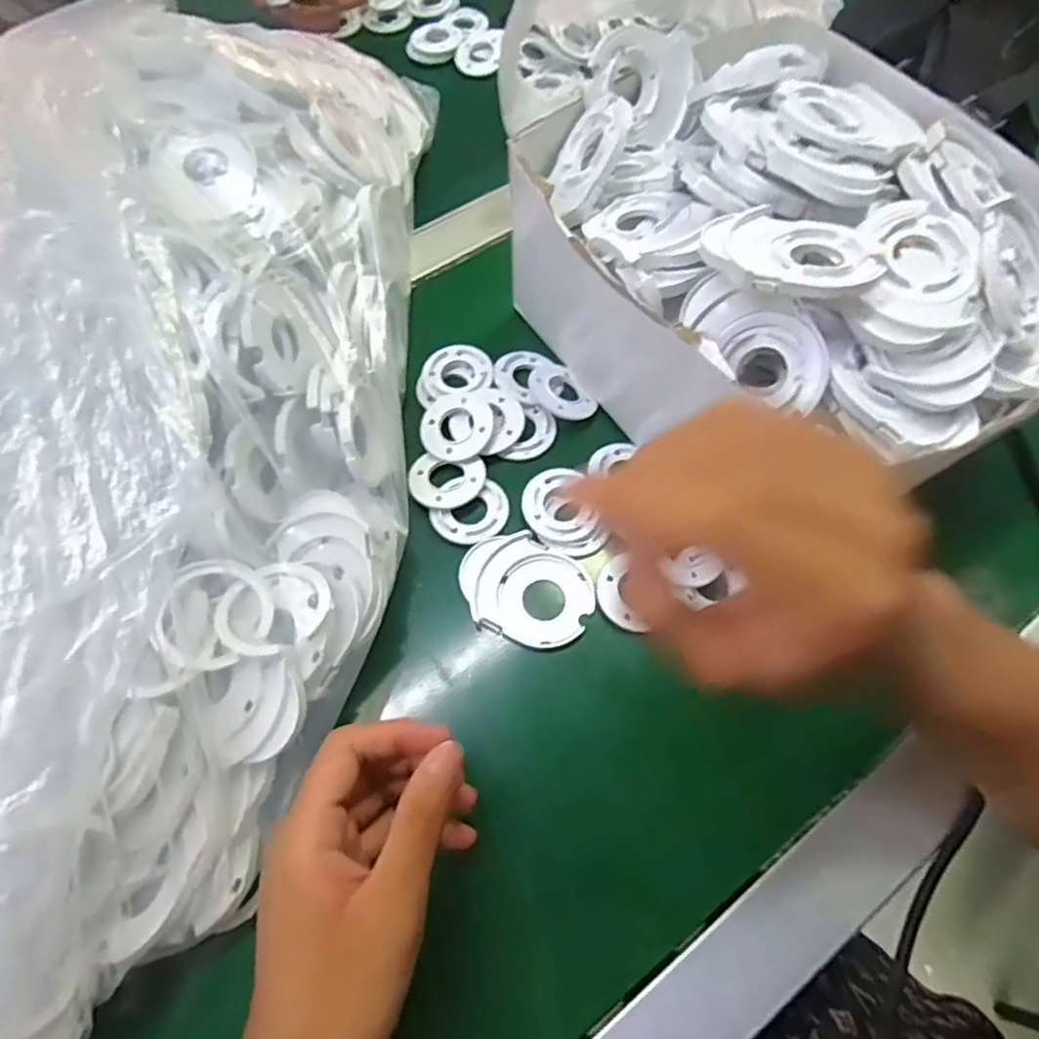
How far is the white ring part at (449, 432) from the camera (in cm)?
37.9
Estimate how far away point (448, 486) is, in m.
0.367
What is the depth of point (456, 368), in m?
0.395
